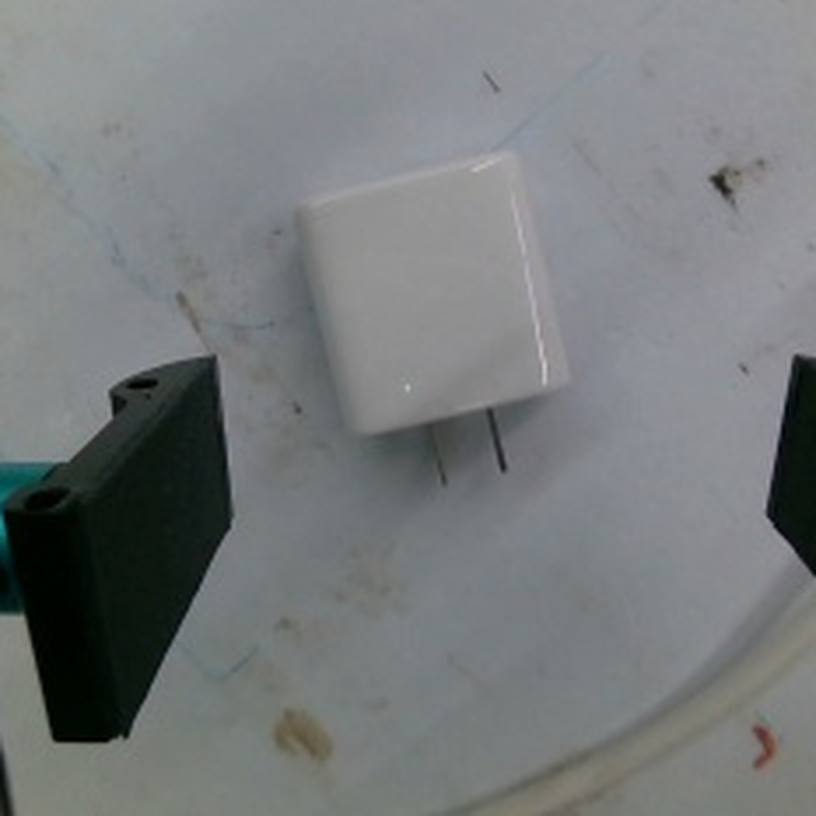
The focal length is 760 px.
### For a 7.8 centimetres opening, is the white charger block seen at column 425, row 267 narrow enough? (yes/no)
yes

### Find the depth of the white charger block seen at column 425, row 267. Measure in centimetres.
14.9 centimetres

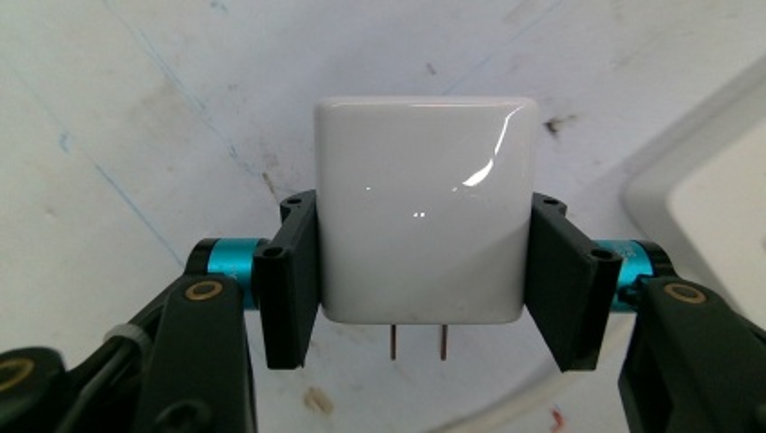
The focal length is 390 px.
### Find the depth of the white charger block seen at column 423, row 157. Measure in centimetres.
8.8 centimetres

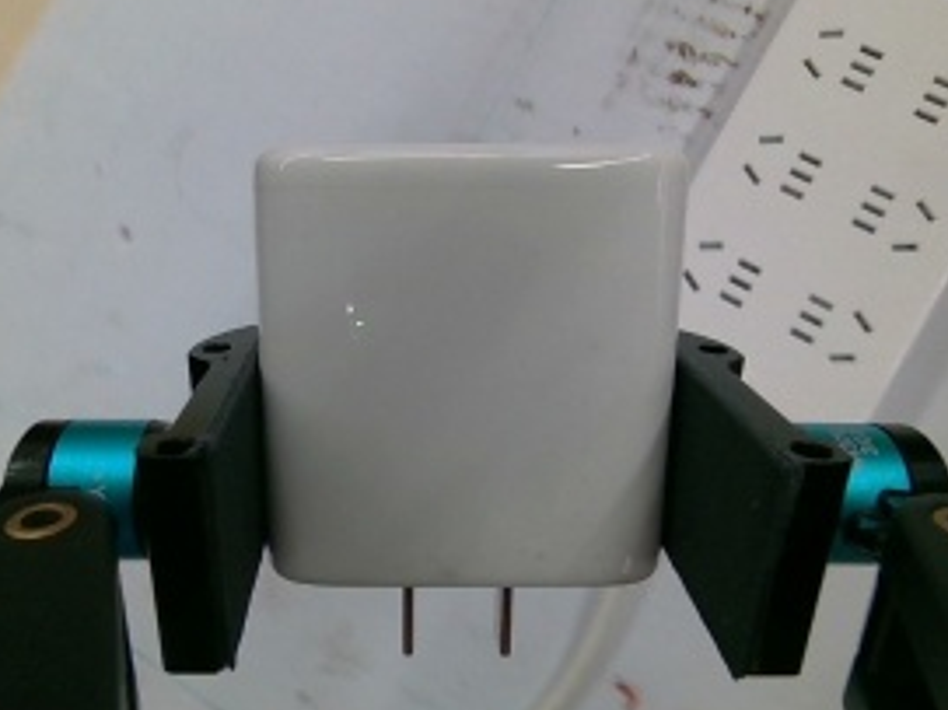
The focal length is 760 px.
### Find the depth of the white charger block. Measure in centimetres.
8.8 centimetres

